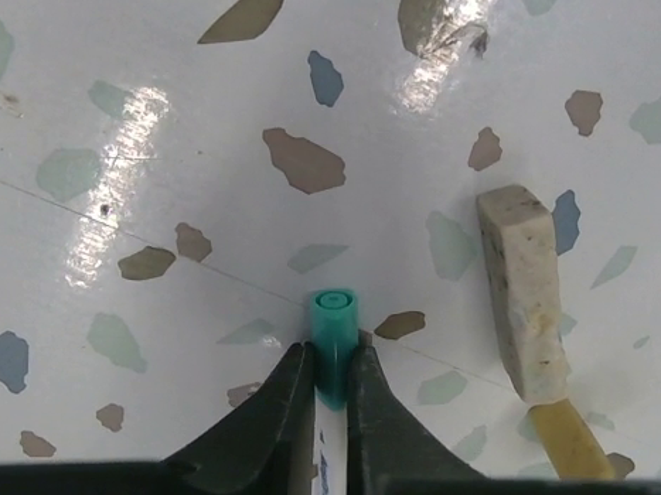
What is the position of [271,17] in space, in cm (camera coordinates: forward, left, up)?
(11.3, 1.2, 4.6)

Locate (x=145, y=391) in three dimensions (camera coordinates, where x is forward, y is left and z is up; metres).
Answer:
(0.154, 0.051, -0.040)

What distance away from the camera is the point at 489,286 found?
144mm

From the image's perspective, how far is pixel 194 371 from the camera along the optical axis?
0.152 metres

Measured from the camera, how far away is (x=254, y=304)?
0.469 ft

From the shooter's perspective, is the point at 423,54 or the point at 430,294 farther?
the point at 430,294

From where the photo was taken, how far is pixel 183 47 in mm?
115

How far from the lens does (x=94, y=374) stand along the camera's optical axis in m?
0.150

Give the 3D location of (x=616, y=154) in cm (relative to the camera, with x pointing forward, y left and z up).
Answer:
(12.9, -6.9, 2.2)

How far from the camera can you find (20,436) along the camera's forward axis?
15.9 cm

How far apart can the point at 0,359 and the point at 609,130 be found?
16.3 centimetres

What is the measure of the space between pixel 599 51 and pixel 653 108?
0.020 meters

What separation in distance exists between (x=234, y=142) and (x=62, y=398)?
88mm

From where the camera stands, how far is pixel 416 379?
0.157 meters

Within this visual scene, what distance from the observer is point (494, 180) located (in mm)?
131

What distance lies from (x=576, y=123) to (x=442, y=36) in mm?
38

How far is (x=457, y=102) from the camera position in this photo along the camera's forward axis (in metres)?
0.122

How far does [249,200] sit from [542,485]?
0.349 feet

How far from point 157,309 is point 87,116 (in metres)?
0.049

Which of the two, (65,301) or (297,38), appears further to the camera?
(65,301)
